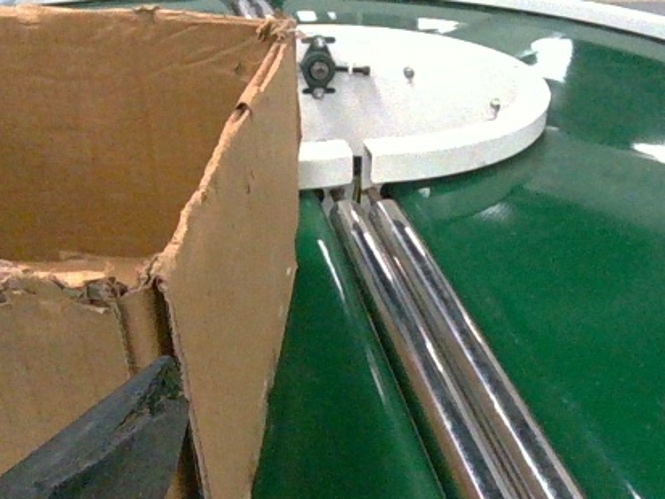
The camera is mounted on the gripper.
Comparing pixel (37, 163) and pixel (450, 424), the smaller distance from the camera belongs to pixel (450, 424).
The camera sees pixel (174, 174) at a depth of 19.1 in.
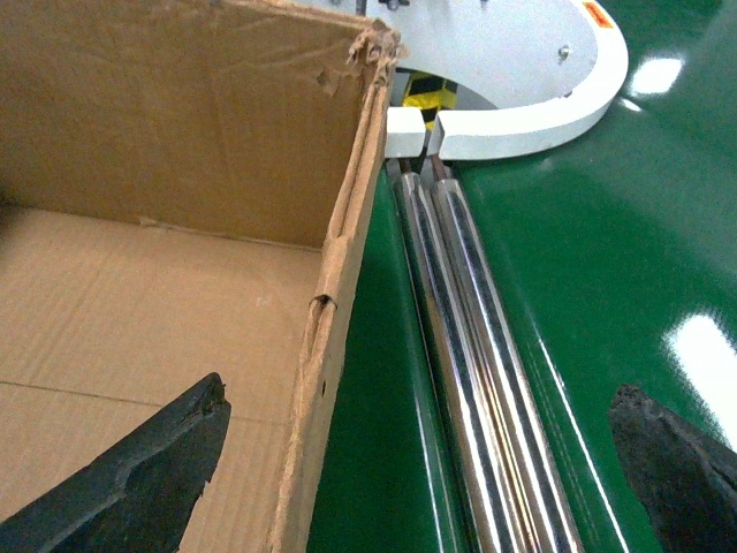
Comparing pixel (529, 62) and pixel (628, 174), the smaller distance from the camera belongs to pixel (628, 174).
The camera sees pixel (348, 214) at a depth of 6.3 in.
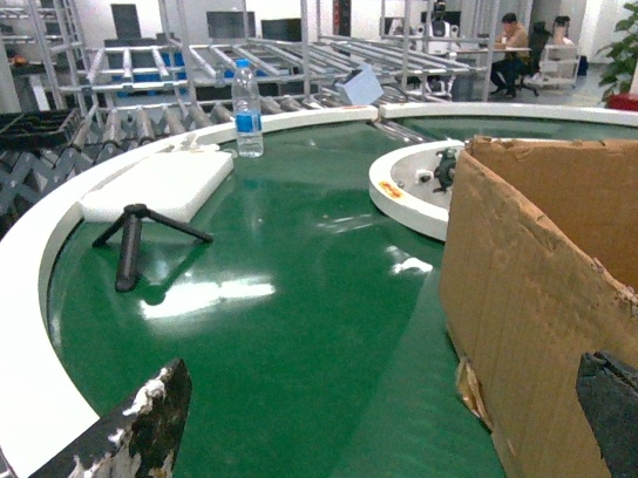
Comparing pixel (626, 459) and pixel (620, 182), the smaller distance from the camera belongs to pixel (626, 459).
The camera sees pixel (372, 223) at a depth of 30.7 in.
